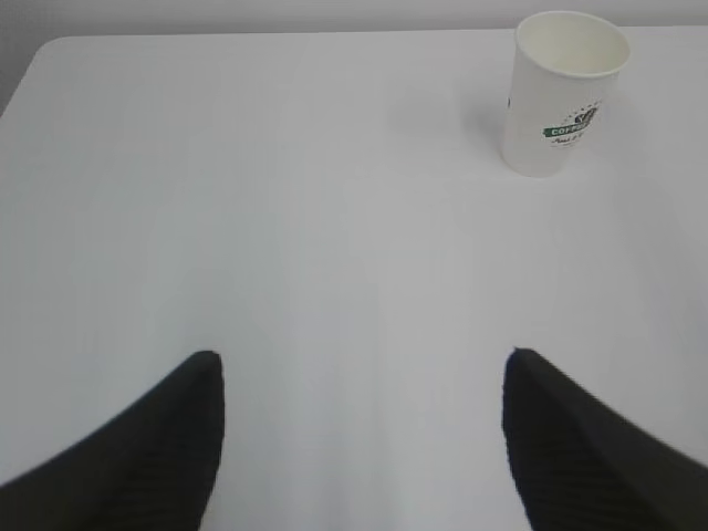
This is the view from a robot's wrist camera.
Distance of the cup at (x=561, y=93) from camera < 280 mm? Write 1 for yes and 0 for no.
0
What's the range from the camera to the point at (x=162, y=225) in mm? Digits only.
451
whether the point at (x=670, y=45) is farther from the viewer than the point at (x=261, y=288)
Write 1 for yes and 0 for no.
1
